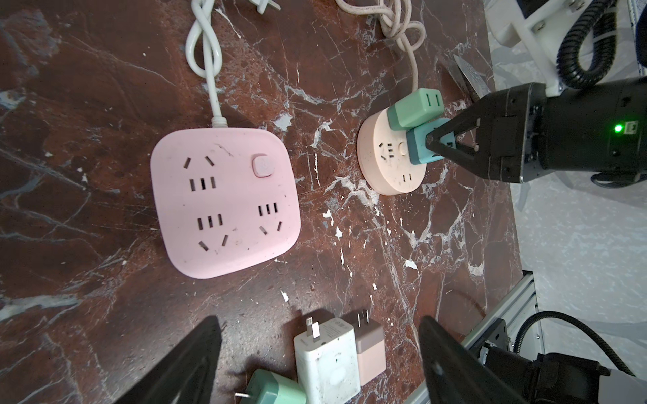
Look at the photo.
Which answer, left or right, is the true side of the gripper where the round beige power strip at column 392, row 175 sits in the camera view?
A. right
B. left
A
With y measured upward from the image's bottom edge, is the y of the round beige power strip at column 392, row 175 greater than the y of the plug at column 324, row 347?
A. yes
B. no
A
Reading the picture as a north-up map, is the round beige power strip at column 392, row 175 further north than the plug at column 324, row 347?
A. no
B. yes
B
